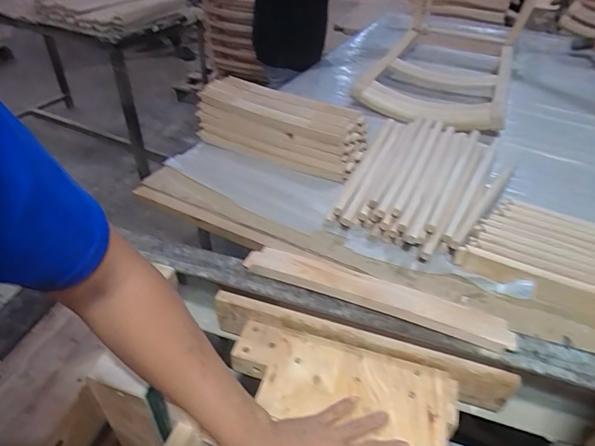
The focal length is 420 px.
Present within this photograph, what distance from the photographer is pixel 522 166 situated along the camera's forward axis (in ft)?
3.368

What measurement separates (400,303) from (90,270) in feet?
1.329

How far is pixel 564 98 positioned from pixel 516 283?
93.5cm

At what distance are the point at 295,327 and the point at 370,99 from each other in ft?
2.547

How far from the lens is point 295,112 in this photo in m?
0.996

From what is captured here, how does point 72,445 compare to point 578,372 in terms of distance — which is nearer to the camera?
point 72,445

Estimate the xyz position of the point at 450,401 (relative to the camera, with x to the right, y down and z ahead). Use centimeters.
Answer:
(20.9, 24.3, 57.6)

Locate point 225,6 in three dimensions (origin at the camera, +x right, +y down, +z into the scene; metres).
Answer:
(-0.435, -1.311, 2.561)

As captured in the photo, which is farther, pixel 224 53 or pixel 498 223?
pixel 224 53

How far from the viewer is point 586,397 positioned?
0.560 m

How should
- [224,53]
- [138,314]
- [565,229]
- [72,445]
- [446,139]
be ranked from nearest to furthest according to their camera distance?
1. [138,314]
2. [72,445]
3. [565,229]
4. [446,139]
5. [224,53]

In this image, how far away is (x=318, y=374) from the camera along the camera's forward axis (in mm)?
575

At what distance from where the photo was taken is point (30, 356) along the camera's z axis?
1.751 feet

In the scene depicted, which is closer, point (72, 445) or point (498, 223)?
point (72, 445)

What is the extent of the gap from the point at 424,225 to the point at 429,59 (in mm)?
1081

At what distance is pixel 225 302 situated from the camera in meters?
0.658

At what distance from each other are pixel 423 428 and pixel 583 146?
89.0 cm

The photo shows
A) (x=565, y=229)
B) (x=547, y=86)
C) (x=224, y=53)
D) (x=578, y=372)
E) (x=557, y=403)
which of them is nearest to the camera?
(x=578, y=372)

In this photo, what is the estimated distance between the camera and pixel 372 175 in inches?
36.26

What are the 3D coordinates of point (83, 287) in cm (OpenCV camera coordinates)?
(-18.8, 5.7, 37.3)

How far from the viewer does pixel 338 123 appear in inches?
36.97

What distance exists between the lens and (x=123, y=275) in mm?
383

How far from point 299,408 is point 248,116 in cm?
66.8
